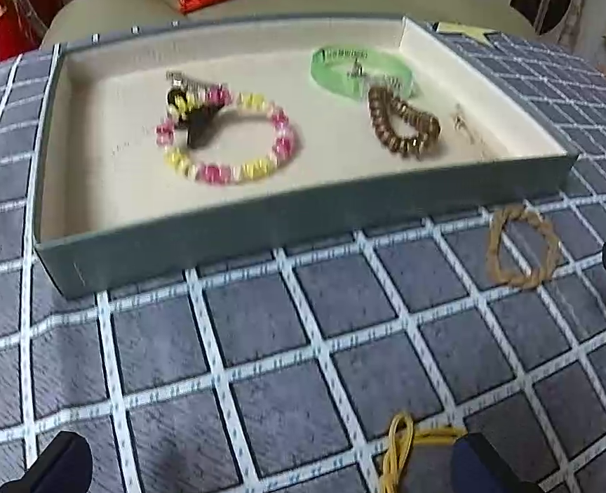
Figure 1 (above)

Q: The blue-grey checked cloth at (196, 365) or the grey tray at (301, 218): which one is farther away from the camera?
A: The grey tray.
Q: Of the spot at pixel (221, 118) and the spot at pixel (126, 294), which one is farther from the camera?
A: The spot at pixel (221, 118).
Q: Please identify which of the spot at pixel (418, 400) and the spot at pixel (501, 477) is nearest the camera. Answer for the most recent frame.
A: The spot at pixel (501, 477).
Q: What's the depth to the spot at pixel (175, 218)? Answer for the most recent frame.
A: 15.5 cm.
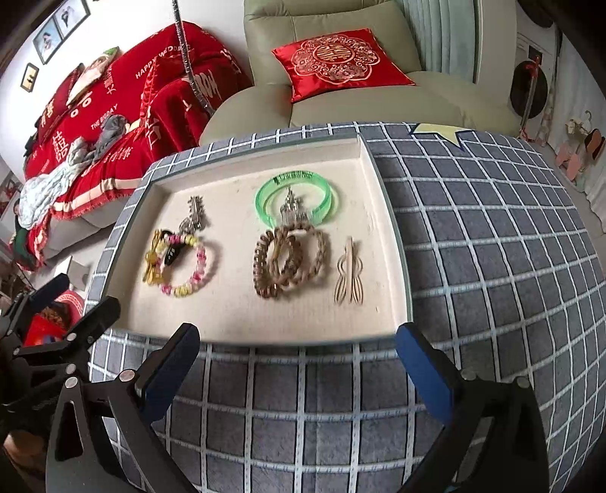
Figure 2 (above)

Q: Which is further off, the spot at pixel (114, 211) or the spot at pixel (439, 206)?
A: The spot at pixel (114, 211).
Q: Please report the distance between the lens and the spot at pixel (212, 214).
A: 25.1 cm.
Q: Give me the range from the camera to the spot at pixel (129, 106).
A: 92.7 cm.
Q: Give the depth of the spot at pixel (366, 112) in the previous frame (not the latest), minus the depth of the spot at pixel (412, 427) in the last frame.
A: 15.9 cm.
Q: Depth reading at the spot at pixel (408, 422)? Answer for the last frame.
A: 11.9 cm.
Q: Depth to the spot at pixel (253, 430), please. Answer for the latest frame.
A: 13.7 cm.
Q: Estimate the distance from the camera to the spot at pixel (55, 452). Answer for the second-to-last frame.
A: 8.1 cm.
